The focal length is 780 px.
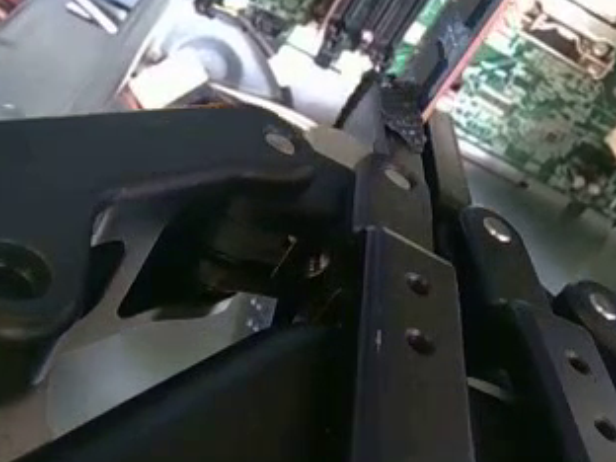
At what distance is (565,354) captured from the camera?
91 millimetres

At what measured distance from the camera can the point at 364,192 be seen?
11.4 centimetres

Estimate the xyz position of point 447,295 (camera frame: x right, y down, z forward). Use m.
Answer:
(0.017, 0.008, 0.095)

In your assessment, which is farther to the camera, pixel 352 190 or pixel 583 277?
pixel 583 277

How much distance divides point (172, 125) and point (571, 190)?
25.9 centimetres

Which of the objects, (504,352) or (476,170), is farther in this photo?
(476,170)

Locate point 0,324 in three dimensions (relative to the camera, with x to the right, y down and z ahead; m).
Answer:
(-0.025, 0.008, 0.068)

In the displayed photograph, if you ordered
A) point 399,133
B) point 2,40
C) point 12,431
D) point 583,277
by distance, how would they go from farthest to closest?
1. point 583,277
2. point 2,40
3. point 399,133
4. point 12,431

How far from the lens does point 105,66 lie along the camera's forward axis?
221 millimetres

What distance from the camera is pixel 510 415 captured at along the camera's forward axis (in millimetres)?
89

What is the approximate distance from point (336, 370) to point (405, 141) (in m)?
0.067

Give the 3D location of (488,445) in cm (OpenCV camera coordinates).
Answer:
(1.9, 2.3, 8.4)

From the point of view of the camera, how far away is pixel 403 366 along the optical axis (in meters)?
0.079

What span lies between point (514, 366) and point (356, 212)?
0.098 feet

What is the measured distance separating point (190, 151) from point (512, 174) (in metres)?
0.249

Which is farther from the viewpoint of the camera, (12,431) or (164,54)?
(164,54)

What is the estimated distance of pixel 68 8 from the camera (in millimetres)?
239

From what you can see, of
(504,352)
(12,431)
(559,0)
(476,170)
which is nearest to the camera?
(12,431)

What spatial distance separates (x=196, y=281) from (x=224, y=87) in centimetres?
21.4

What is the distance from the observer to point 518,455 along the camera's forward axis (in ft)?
0.275

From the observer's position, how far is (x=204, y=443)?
0.229ft

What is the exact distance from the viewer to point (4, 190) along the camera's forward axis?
0.080 m

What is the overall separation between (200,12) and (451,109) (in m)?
0.104
